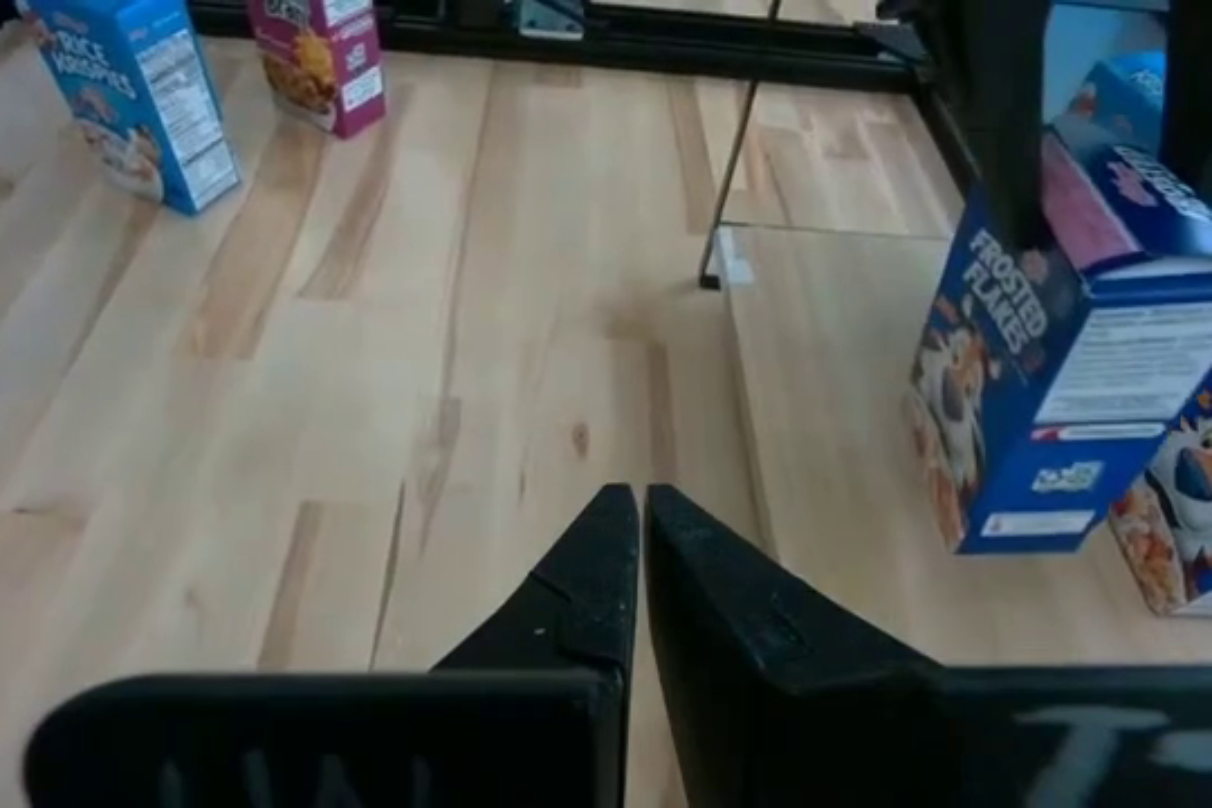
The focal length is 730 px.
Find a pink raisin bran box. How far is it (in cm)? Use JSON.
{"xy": [315, 34], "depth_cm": 44.7}
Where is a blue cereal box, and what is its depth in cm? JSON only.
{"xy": [1078, 333], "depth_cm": 17.8}
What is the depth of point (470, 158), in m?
0.50
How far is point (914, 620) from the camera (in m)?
0.27
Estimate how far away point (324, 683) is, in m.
0.04
